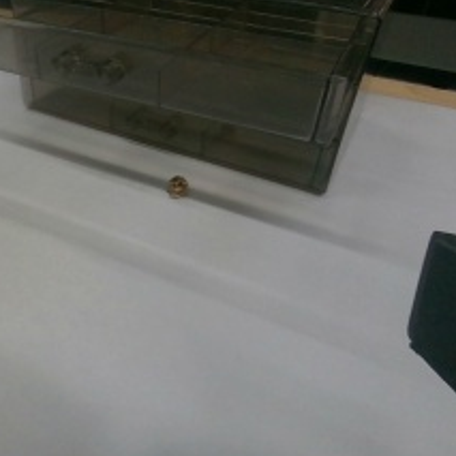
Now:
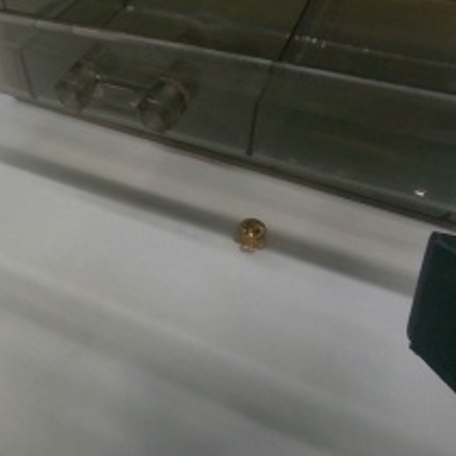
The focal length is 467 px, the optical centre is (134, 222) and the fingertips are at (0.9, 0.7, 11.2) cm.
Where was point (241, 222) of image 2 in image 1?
[170, 178]
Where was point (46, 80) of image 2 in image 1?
[47, 59]
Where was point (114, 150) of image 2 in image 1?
[93, 142]
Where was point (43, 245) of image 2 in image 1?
[36, 187]
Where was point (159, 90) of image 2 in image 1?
[108, 63]
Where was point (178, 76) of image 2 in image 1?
[120, 58]
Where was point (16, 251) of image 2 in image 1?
[17, 189]
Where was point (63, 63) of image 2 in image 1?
[58, 51]
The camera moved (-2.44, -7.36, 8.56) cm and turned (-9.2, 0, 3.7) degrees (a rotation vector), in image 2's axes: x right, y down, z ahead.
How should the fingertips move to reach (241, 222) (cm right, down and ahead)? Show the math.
In image 1: (170, 178)
Lens distortion: small
With the camera's turn undone = (170, 178) rotated by (9.2, 0, -3.7) degrees = (166, 98)
Parallax in y = 98 − 222 = -124 px
Pixels from centre = 98 − 222 = -124 px
Depth = (focal length × move down − pixels from centre × move ahead) ÷ parallax = (467 × (-7.36) − (-124) × 8.56) ÷ (-124) = (-3437.12 − (-1061.44)) ÷ (-124) = -2375.68 ÷ (-124) = 19.2 cm
Right of the camera = (x − centre x) × depth ÷ focal length = (241 − 134) × 19.2 ÷ 467 = 4.4 cm
Down from the camera = (y − centre y) × depth ÷ focal length = (222 − 222) × 19.2 ÷ 467 = 0.0 cm
Offset = (right, down, depth) − fingertips = (4.4, 0.0, 19.2) − (0.9, 0.7, 11.2) = (3.5, -0.7, 8.0) cm
Between the fingers? no
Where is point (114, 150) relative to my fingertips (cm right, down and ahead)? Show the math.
In image 1: (93, 142)
Lens distortion: small
With the camera's turn undone = (93, 142) rotated by (9.2, 0, -3.7) degrees = (84, 65)
Parallax in y = 65 − 150 = -85 px
Pixels from centre = 65 − 222 = -157 px
Depth = (focal length × move down − pixels from centre × move ahead) ÷ parallax = (467 × (-7.36) − (-157) × 8.56) ÷ (-85) = (-3437.12 − (-1343.92)) ÷ (-85) = -2093.2 ÷ (-85) = 24.6 cm
Right of the camera = (x − centre x) × depth ÷ focal length = (114 − 134) × 24.6 ÷ 467 = -1.1 cm
Down from the camera = (y − centre y) × depth ÷ focal length = (150 − 222) × 24.6 ÷ 467 = -3.8 cm
Offset = (right, down, depth) − fingertips = (-1.1, -3.8, 24.6) − (0.9, 0.7, 11.2) = (-2.0, -4.5, 13.4) cm
Between the fingers? no
